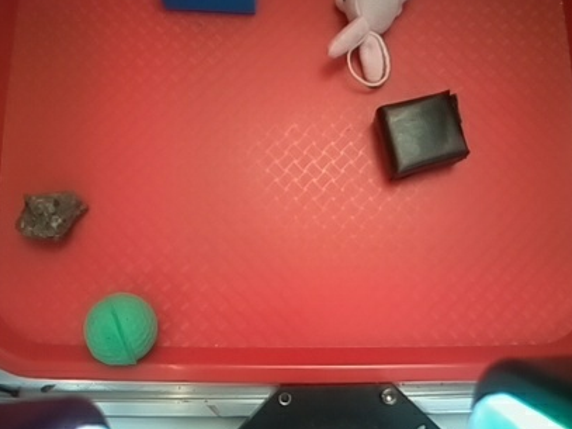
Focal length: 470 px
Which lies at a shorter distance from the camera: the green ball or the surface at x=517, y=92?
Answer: The green ball.
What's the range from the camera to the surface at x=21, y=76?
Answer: 0.310 m.
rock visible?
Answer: Yes.
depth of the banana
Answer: No banana visible.
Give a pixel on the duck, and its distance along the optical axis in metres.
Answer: Not in the image.
